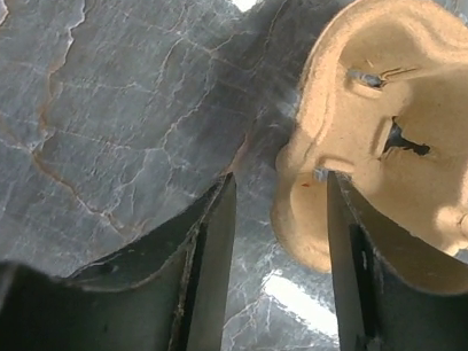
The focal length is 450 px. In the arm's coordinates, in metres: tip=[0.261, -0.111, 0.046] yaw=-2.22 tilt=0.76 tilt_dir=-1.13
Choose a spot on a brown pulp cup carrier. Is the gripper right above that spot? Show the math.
Brown pulp cup carrier: pixel (412, 109)
Going straight down, the gripper lands at: (279, 184)
Error right in the picture ≈ 0.083 m
Error up in the picture ≈ 0.013 m
Picture right, in the arm's axes = (cos(yaw), sin(yaw)) = (cos(-2.22), sin(-2.22)) = (-0.605, -0.797)
Picture up, in the arm's axes = (-sin(yaw), cos(yaw)) = (0.797, -0.605)
Move = error right · picture right + error up · picture up = 0.083 · (-0.605, -0.797) + 0.013 · (0.797, -0.605) = (-0.040, -0.074) m
Target = tip + move = (0.261, -0.111) + (-0.040, -0.074) = (0.221, -0.185) m
Length of the move = √((-0.040)² + (-0.074)²) = 0.084 m
Lined up (within 0.02 m)? 0.084 ≥ 0.02, so no
